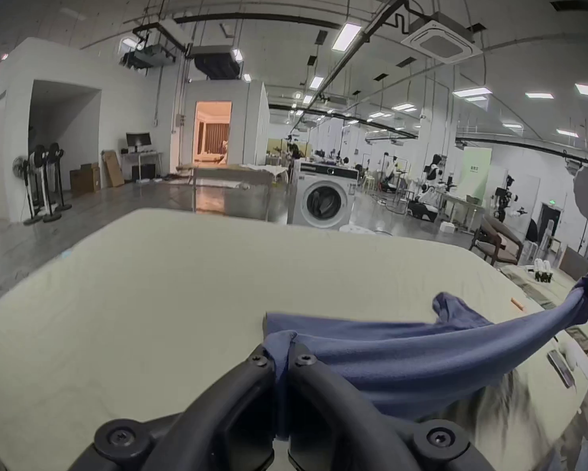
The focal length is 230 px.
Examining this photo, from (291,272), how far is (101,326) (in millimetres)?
516

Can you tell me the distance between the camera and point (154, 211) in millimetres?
997

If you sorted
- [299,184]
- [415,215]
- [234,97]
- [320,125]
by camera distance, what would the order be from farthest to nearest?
[320,125], [234,97], [415,215], [299,184]

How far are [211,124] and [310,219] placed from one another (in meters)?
6.006

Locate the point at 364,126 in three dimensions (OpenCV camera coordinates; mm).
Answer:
(2589, -3996, 7445)

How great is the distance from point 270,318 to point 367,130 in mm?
8603

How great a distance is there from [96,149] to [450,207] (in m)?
9.244

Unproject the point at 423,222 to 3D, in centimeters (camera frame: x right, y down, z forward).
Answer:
(291.5, -32.1, 457.2)

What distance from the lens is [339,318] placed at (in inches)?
19.60

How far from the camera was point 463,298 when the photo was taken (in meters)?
0.633

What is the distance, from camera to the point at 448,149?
6.019 meters

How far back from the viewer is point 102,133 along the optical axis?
350.6 centimetres

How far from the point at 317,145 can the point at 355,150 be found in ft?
4.630

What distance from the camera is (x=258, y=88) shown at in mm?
5884

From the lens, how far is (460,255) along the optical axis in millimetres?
1068

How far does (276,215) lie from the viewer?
3.307 meters

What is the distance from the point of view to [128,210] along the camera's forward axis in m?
2.704

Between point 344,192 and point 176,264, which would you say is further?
point 344,192

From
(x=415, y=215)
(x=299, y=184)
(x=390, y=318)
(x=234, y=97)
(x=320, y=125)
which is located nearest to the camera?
(x=390, y=318)

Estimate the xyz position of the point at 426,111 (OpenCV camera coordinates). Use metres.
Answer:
(4.423, -4.099, 5.951)

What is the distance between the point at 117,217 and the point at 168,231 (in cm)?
246.2

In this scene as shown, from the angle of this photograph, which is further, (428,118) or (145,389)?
(428,118)

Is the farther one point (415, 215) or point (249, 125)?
point (249, 125)
